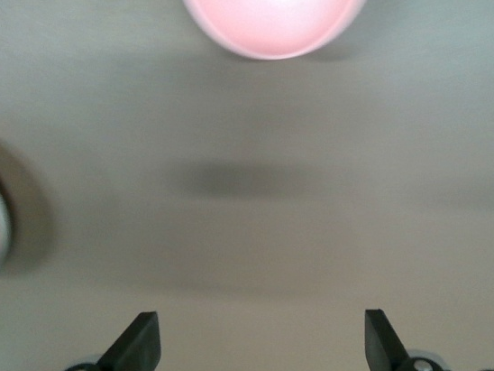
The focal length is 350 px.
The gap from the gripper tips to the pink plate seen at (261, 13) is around 243 millimeters.
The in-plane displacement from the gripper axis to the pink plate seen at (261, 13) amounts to 9 millimeters left and 190 millimeters up.
